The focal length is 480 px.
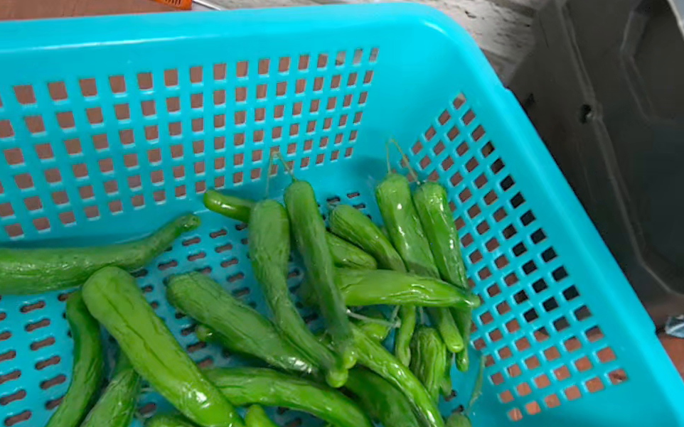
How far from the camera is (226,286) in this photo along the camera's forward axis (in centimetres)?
26.5

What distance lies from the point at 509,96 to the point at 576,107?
4.8 centimetres

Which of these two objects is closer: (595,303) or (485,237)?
(595,303)

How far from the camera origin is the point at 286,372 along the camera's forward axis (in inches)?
9.11

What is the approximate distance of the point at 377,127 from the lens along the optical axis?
0.30 metres

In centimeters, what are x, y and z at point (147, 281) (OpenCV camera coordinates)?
(-9.7, 3.3, 25.5)

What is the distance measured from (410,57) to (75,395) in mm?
219

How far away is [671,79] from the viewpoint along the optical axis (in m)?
0.22

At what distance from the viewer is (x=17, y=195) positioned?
224mm

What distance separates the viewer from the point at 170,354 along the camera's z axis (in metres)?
0.21

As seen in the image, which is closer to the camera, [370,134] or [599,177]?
[599,177]

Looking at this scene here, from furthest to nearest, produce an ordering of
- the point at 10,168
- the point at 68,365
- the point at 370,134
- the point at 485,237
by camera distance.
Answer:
the point at 370,134 > the point at 485,237 > the point at 68,365 > the point at 10,168

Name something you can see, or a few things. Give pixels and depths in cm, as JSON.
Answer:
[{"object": "teal basket", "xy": [163, 26], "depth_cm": 20.0}]

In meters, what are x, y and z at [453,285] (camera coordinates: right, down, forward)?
(0.062, 0.037, 0.253)

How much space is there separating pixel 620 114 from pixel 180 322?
0.824ft

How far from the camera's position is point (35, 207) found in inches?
9.17

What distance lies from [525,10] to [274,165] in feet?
0.78

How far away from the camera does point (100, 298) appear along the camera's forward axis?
0.736ft
